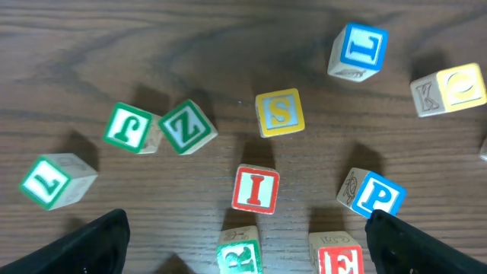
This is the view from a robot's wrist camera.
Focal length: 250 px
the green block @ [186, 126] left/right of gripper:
left
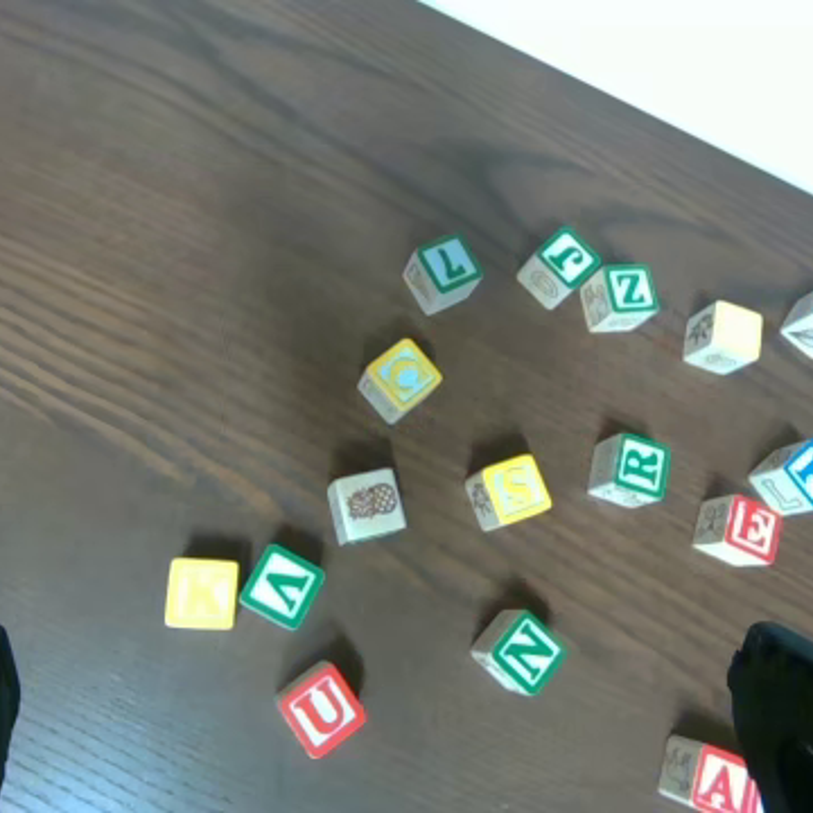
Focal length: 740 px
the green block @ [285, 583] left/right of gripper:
left
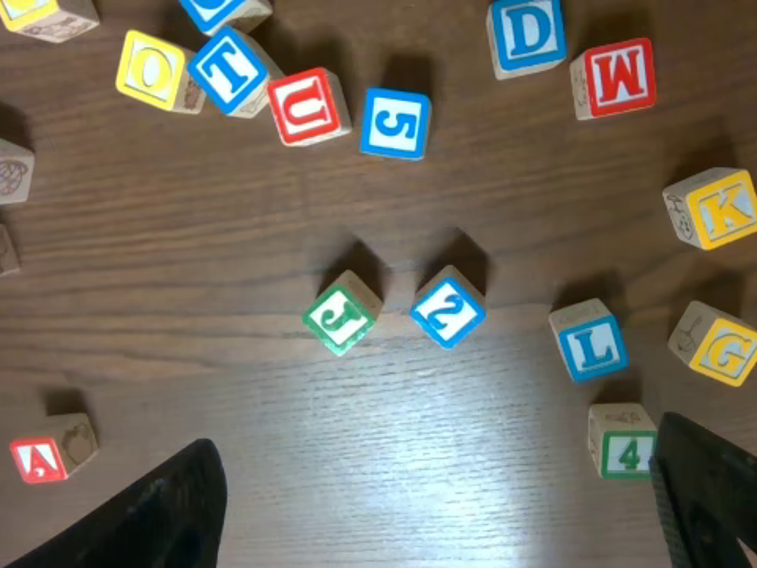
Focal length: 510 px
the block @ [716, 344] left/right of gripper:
right
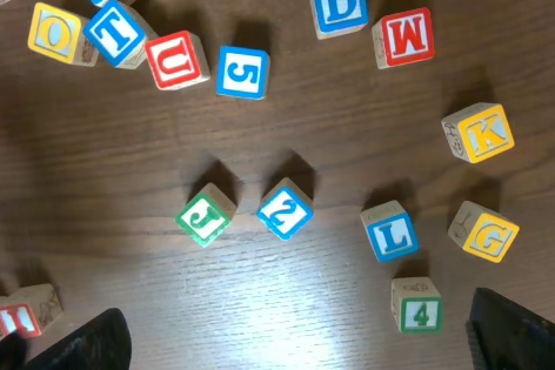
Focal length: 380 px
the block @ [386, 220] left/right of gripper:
right
